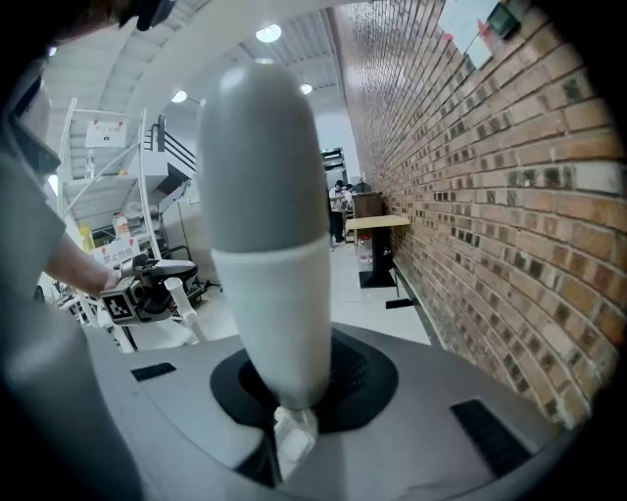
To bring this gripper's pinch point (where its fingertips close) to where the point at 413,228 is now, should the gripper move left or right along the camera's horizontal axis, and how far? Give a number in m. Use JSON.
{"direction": "right", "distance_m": 0.883}

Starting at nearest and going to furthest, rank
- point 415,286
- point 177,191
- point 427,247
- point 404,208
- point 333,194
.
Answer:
point 427,247 < point 415,286 < point 404,208 < point 177,191 < point 333,194

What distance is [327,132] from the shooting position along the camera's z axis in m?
4.765

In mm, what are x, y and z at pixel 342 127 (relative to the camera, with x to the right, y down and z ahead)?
(1245, -4558, 4545)

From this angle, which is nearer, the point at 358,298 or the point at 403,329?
the point at 403,329

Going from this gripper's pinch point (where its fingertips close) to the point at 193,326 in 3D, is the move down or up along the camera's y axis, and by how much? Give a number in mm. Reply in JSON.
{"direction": "down", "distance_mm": 84}

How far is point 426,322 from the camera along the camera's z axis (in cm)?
81.9

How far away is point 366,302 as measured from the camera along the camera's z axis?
4.234 feet

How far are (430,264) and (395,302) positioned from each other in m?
0.524

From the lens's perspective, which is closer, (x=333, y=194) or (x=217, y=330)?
(x=217, y=330)

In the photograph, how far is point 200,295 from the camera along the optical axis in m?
1.655

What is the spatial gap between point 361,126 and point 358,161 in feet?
8.157

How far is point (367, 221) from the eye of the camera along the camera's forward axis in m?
1.442

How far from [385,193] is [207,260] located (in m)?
2.888

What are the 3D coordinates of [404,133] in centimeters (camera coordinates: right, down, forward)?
(75.0, -91.6, 86.9)

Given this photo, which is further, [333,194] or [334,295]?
[333,194]

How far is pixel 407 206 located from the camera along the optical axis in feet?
3.827

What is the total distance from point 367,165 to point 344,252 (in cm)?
207.4

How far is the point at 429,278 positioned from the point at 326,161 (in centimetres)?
562.7

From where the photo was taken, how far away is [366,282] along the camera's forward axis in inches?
62.87

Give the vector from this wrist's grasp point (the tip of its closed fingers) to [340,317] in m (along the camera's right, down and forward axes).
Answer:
(0.271, 0.525, 1.063)

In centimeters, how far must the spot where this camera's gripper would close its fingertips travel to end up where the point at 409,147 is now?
136.0

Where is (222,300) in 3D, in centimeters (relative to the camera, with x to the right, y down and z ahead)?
(-110.8, 66.6, 169.0)

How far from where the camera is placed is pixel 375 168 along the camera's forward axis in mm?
2220

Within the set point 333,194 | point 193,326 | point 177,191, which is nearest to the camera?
point 193,326

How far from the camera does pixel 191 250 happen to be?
2191 mm

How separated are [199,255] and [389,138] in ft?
10.199
